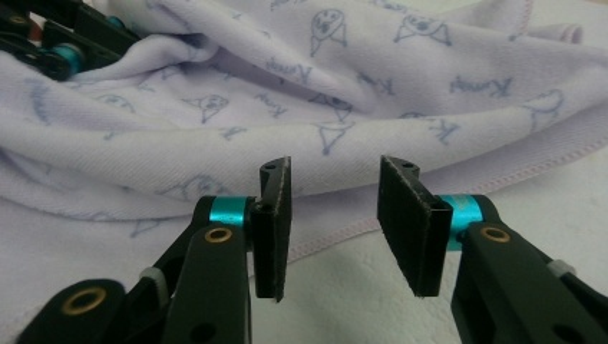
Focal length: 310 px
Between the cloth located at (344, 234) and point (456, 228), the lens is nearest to point (456, 228).
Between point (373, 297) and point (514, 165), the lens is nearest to point (373, 297).
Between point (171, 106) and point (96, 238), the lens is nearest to point (96, 238).
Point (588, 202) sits 144 mm from the camera.
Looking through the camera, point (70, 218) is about 146 mm away.
